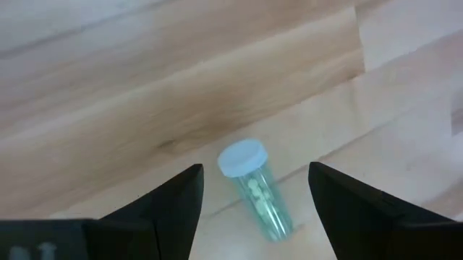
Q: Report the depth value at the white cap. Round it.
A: 6 inches
